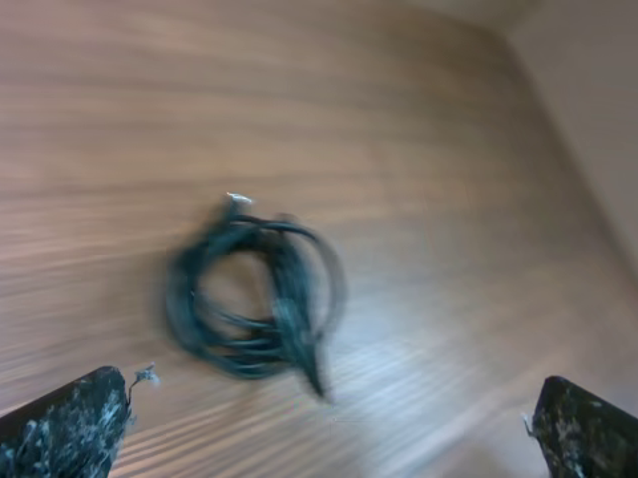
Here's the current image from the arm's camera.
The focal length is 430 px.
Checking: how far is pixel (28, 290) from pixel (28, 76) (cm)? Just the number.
17.3
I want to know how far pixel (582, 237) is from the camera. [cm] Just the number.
72.0
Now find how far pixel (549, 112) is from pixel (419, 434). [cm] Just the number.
76.6
